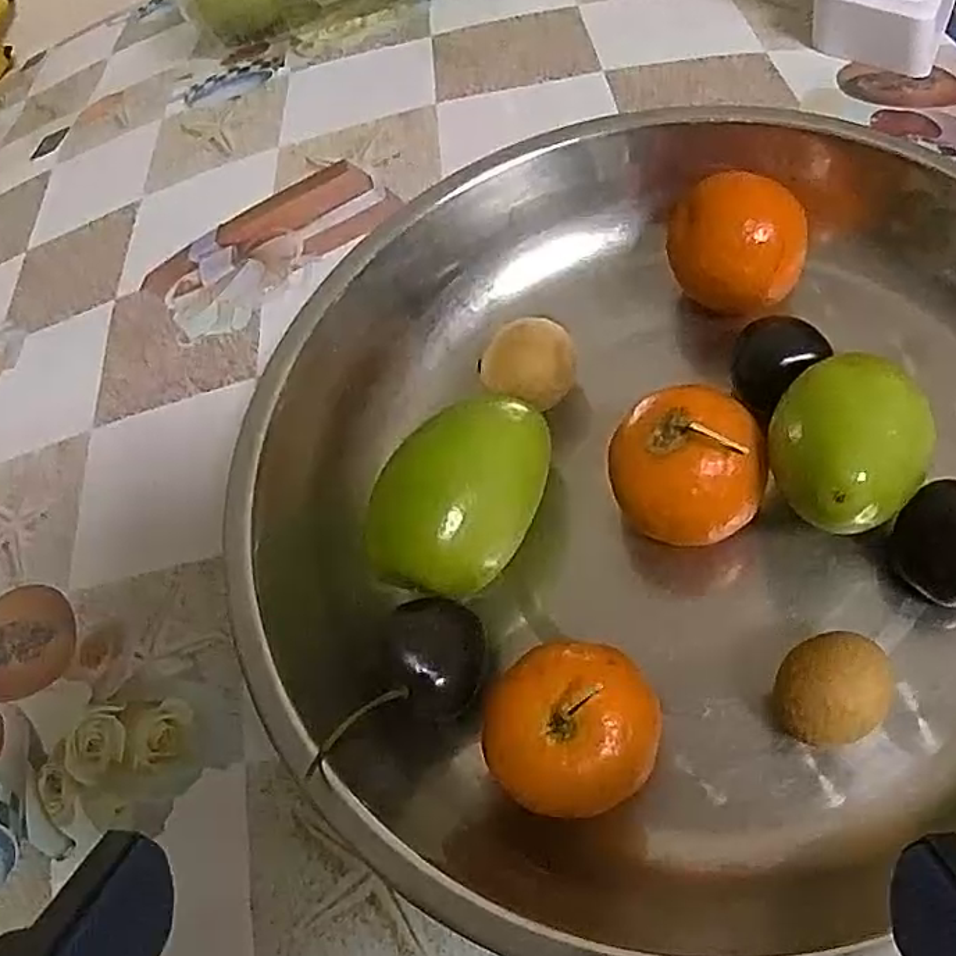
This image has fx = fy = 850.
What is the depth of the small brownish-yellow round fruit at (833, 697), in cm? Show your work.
Real size ≈ 2.3 cm
Endpoints: (833, 631), (833, 744)
Apparent size = 744 - 631 = 113 px
Depth = focal length · real size / apparent size = 850 · 2.3 / 113 = 17.3 cm
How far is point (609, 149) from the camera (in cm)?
23.0
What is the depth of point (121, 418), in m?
0.27
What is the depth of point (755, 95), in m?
0.27
